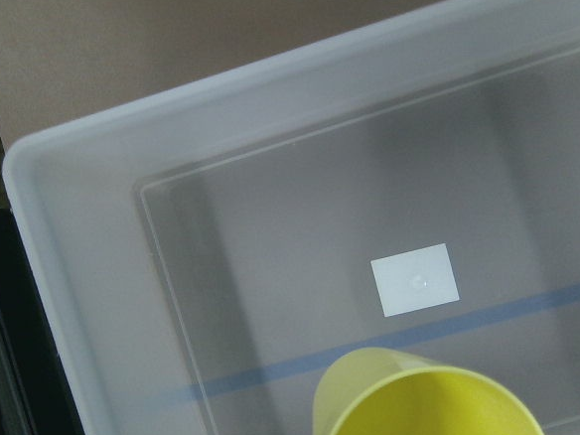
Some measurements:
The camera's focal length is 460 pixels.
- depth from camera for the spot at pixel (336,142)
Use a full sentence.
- The camera sees the spot at pixel (336,142) at a depth of 27.8 cm.
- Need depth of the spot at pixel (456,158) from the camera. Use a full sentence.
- The camera sees the spot at pixel (456,158) at a depth of 27.5 cm.
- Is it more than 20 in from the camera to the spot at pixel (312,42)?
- No
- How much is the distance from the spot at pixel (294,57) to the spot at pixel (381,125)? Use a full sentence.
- The Euclidean distance from the spot at pixel (294,57) to the spot at pixel (381,125) measures 11.0 cm.
